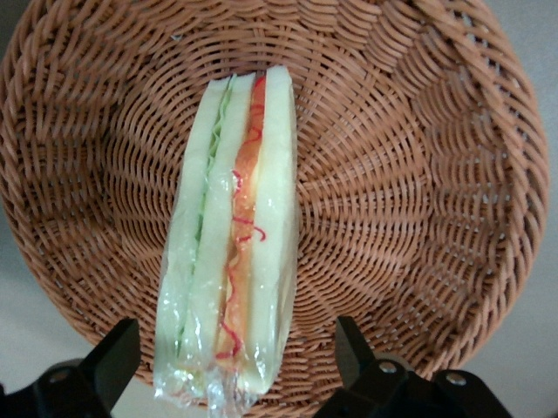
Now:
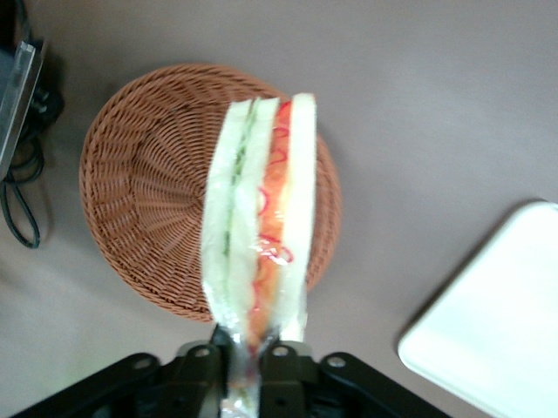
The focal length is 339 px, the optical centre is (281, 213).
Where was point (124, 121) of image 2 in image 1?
[73, 56]
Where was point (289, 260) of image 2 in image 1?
moved
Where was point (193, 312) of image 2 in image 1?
hidden
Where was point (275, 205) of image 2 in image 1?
moved
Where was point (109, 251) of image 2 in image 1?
[68, 303]
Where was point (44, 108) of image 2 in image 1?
out of view
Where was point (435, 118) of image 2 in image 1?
out of view
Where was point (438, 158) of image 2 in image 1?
out of view
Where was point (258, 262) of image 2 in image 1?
moved
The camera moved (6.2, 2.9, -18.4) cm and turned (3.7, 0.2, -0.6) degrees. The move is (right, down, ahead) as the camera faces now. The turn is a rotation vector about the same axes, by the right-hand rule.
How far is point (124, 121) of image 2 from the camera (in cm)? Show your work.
Match in image 1: (73, 56)
Lens distortion: small
Corrected for the turn = (73, 56) rotated by (-3.7, -0.2, 0.6) degrees = (79, 79)
Disparity in x = 79 - 124 = -45 px
Pixels from centre = 79 - 281 = -202 px
Depth = (focal length * move right - pixels from centre * move ahead) / disparity = (339 * 6.2 - (-202) * (-18.4)) / (-45) = (2101.8 - 3716.8) / (-45) = -1615 / (-45) = 35.9 cm
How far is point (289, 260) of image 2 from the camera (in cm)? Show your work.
Match in image 1: it moved, so can't triangulate
Depth by eye: about 14.1 cm
